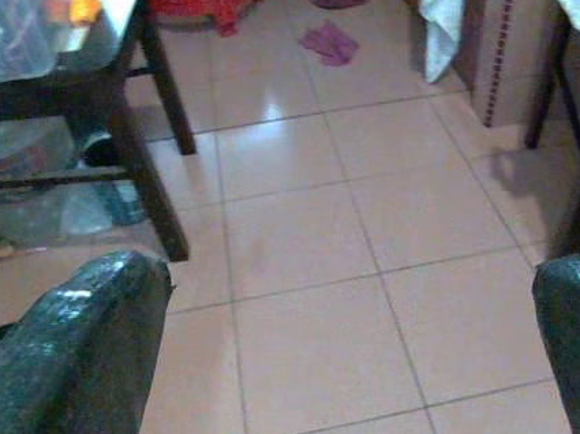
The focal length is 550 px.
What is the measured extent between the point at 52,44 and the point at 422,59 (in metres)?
0.966

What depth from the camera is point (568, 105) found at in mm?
934

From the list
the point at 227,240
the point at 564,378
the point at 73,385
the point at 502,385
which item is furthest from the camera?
the point at 227,240

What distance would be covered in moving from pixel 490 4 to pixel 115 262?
1.212 meters

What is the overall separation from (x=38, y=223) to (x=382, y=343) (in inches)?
27.50

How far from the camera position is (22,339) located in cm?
7.1

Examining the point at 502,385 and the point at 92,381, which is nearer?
the point at 92,381

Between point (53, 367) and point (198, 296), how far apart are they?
0.961 metres

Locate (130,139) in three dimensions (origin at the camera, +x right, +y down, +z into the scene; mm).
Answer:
(-247, -118, 890)

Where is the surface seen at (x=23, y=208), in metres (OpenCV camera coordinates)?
(-0.495, -0.014, 1.072)

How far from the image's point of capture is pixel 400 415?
80.5 centimetres

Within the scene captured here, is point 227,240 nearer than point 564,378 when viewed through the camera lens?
No

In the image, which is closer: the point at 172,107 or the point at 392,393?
the point at 392,393

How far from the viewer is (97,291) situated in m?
0.079

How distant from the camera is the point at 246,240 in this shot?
3.575ft

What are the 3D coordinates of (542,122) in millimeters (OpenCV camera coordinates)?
(524, -197, 1122)

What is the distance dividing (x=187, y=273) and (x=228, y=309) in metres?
0.123

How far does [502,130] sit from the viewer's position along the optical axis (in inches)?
48.33

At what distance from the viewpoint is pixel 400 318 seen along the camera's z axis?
3.011 feet

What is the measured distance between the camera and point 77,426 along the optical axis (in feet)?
0.217

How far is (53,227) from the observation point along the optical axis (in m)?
1.115

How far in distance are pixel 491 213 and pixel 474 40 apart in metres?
0.441

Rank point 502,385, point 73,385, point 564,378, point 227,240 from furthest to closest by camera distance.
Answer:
point 227,240
point 502,385
point 564,378
point 73,385
